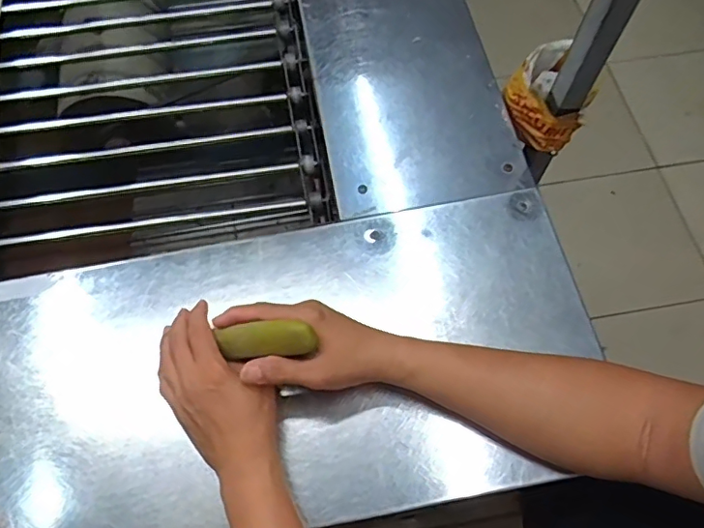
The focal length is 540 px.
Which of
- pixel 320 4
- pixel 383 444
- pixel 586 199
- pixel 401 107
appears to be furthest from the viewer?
pixel 586 199

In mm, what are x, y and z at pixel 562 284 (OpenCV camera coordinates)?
(218, 22, 564)

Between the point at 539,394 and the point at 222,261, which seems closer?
the point at 539,394

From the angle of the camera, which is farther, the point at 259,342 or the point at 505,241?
the point at 505,241

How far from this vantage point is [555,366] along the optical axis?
18.36 inches

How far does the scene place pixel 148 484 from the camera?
19.49 inches

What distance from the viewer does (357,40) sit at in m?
0.72

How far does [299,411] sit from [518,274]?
0.27 metres

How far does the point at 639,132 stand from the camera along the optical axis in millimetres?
1472

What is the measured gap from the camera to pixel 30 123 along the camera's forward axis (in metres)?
0.72

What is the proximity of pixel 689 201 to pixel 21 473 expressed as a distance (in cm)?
154.4

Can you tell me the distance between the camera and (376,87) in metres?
0.68

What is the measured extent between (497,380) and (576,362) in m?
0.07

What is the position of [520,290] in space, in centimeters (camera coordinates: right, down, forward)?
(17.5, 2.8, 56.4)

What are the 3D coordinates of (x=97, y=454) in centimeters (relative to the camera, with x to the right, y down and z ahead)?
(-24.2, 18.1, 50.9)

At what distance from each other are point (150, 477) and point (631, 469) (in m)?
0.42

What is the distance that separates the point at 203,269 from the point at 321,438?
0.726 feet

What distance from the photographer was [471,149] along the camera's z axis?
64.2cm

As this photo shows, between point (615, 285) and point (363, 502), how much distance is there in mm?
1250

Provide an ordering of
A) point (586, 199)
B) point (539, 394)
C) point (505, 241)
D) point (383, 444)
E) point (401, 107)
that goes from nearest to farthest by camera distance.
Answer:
point (539, 394)
point (383, 444)
point (505, 241)
point (401, 107)
point (586, 199)

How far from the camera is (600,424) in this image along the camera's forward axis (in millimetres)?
438

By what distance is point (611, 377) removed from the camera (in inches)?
17.56

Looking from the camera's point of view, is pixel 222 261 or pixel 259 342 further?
pixel 222 261
